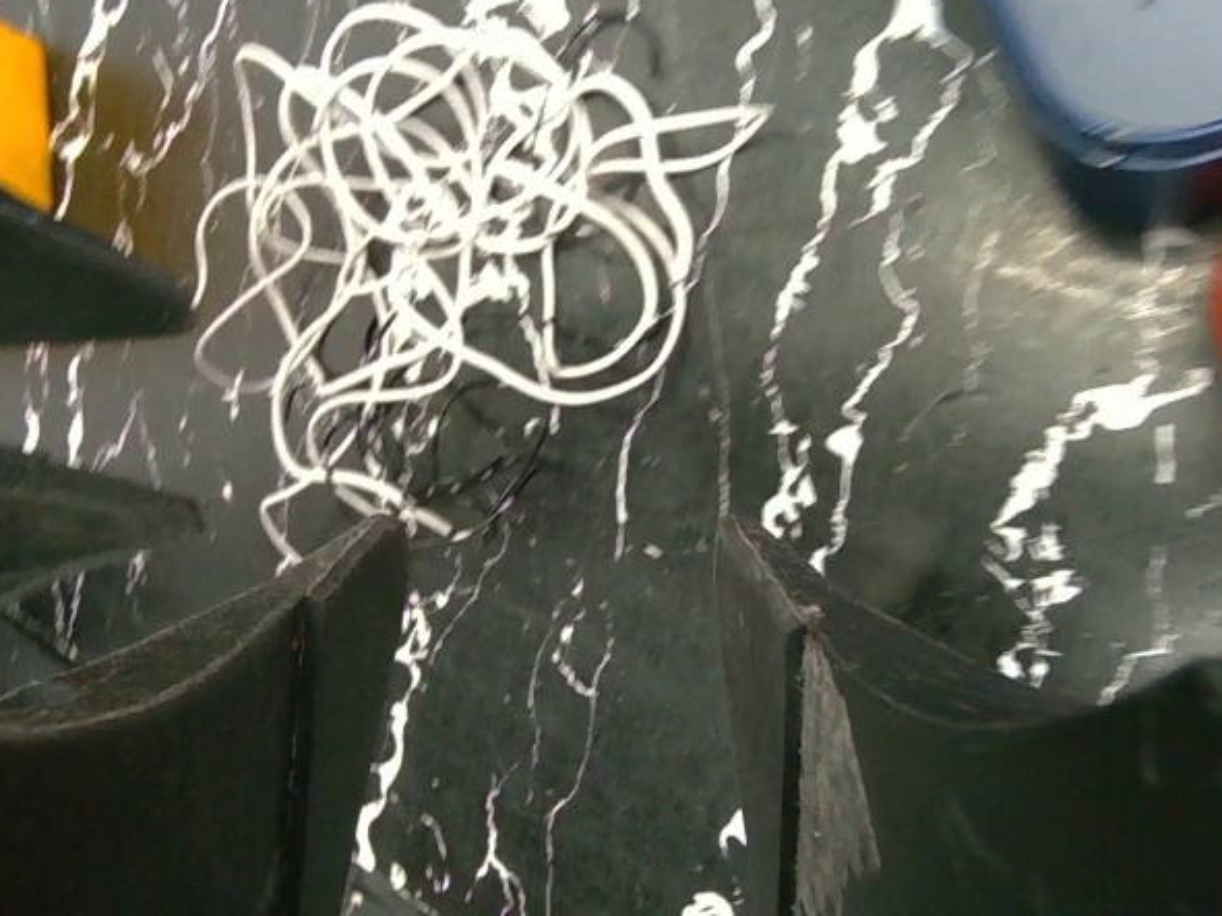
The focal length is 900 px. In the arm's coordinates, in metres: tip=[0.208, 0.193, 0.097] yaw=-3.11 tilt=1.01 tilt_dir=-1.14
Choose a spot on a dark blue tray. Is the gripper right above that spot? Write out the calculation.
Dark blue tray: at (1200, 36)
Spot straight below the gripper: (744, 505)
Error right in the picture ≈ 0.096 m
Error up in the picture ≈ 0.092 m
Picture right, in the arm's axes = (cos(yaw), sin(yaw)) = (cos(-3.11), sin(-3.11)) = (-1.000, -0.032)
Picture up, in the arm's axes = (-sin(yaw), cos(yaw)) = (0.032, -1.000)
Move = error right × picture right + error up × picture up = 0.096 × (-1.000, -0.032) + 0.092 × (0.032, -1.000) = (-0.093, -0.095) m
Target = tip + move = (0.208, 0.193) + (-0.093, -0.095) = (0.115, 0.098) m
Length of the move = √((-0.093)² + (-0.095)²) = 0.133 m
Lined up (within 0.02 m)? 0.133 ≥ 0.02, so no
